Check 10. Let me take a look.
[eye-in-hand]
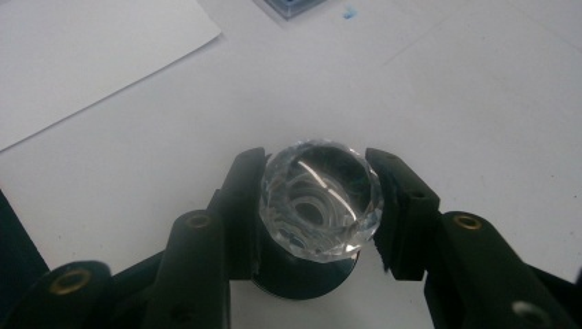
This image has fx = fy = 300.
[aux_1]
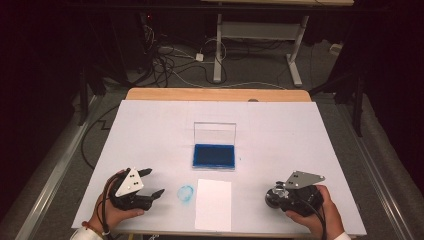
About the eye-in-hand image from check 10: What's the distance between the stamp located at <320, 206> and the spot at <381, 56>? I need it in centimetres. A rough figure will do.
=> 15 centimeters
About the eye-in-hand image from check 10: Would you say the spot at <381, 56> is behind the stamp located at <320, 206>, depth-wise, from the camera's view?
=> Yep
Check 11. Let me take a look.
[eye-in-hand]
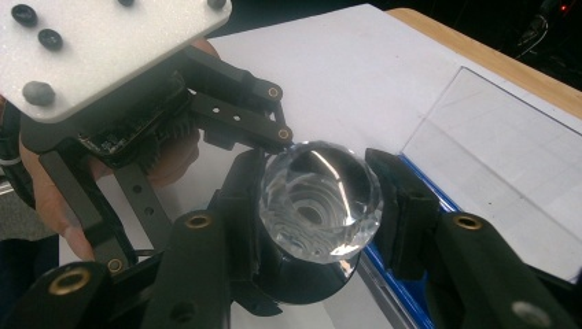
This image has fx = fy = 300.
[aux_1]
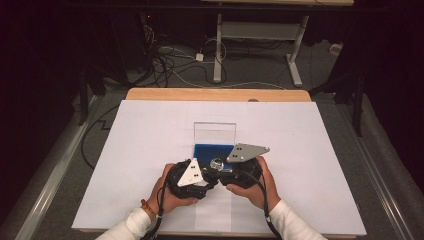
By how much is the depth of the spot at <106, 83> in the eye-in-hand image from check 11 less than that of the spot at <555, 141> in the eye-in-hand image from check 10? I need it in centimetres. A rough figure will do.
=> 11 centimeters
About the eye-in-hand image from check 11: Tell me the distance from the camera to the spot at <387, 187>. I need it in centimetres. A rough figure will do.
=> 9 centimeters
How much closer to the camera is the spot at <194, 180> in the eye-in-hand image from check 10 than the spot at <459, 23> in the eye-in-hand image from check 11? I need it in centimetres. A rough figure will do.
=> 112 centimeters
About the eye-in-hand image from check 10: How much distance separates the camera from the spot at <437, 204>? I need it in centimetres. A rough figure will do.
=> 8 centimeters
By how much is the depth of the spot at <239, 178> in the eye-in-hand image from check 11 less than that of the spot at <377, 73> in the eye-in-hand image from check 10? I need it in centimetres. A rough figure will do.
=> 11 centimeters
